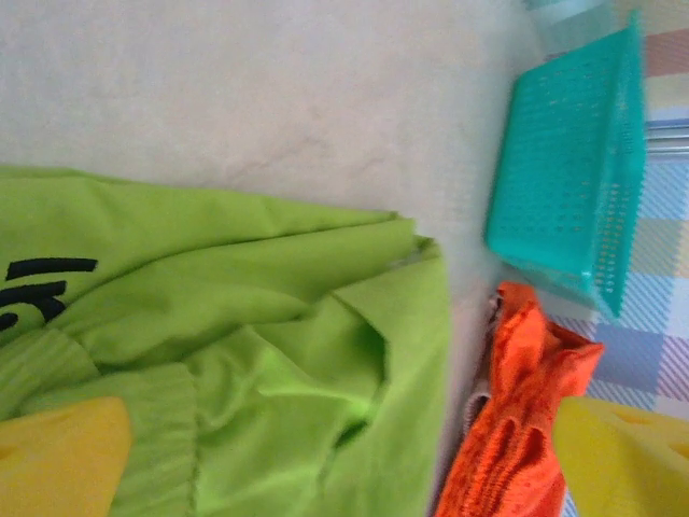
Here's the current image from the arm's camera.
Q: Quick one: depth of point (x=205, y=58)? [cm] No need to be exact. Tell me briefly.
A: 17 cm from the camera.
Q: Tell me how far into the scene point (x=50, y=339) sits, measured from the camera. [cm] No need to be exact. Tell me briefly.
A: About 12 cm from the camera.
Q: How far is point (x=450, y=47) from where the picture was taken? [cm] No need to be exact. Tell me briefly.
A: The camera is 33 cm from point (x=450, y=47).
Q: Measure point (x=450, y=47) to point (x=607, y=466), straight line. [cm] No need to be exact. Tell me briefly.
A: About 33 cm apart.
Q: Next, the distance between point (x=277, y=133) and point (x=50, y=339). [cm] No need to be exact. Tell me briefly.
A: They're about 13 cm apart.
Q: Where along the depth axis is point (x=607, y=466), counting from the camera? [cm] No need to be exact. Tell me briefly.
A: The depth is 8 cm.
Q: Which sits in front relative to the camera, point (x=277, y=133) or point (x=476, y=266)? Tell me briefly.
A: Closer: point (x=277, y=133)
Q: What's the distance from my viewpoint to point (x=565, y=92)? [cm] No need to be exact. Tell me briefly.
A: 39 cm from the camera.
